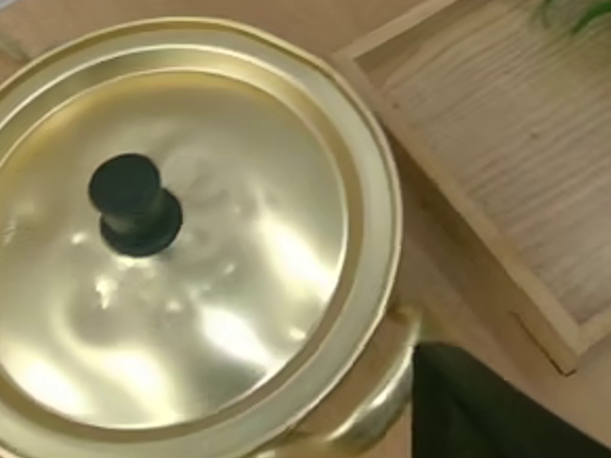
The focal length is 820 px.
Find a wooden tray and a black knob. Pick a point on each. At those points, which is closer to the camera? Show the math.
Wooden tray: pixel (603, 167), depth: about 33.2 cm
Black knob: pixel (141, 215), depth: about 25.0 cm
Compare the depths: 25.0 < 33.2
Closer to the camera: black knob
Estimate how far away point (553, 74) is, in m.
0.356
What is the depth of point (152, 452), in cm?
23.9
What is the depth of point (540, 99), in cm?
35.1
